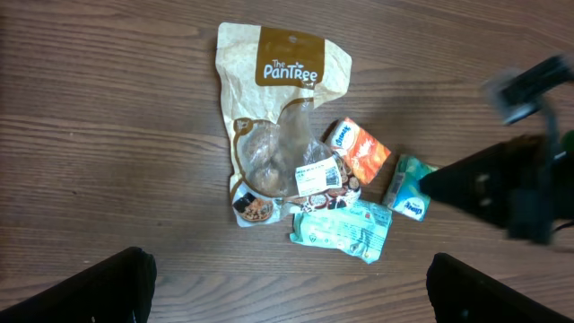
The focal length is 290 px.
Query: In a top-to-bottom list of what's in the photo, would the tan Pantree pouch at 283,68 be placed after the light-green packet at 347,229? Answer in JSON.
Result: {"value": "no"}
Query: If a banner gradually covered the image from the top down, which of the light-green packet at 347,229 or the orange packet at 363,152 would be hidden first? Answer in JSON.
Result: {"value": "the orange packet"}
